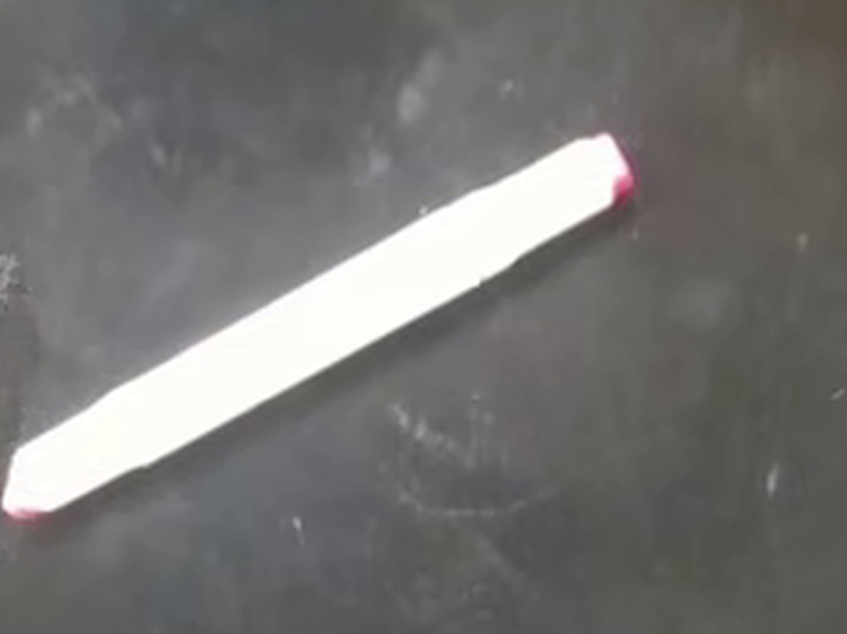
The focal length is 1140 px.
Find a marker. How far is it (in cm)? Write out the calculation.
Position in the image: (246, 362)
Edge pixels: (291, 291), (331, 364)
Size in pixels = √((331 - 291)² + (364 - 291)²) = 83 px
Real size ≈ 1.9 cm
Distance from the camera = focal length · real size / size in pixels = 1140 · 1.9 / 83 = 26.1 cm
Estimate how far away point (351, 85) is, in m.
0.27
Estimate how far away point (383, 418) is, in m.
0.25
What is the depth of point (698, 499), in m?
0.23
